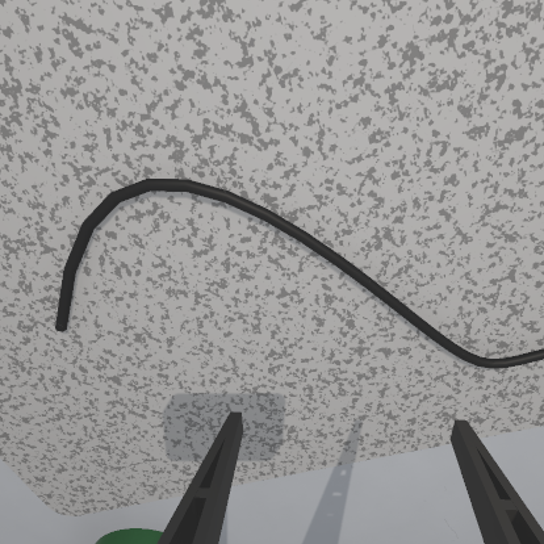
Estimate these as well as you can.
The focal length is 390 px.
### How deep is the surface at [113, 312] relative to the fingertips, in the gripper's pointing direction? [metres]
~0.083 meters

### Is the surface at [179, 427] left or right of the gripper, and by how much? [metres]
Left: 0.097 meters

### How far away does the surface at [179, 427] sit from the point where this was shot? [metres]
~0.247 meters

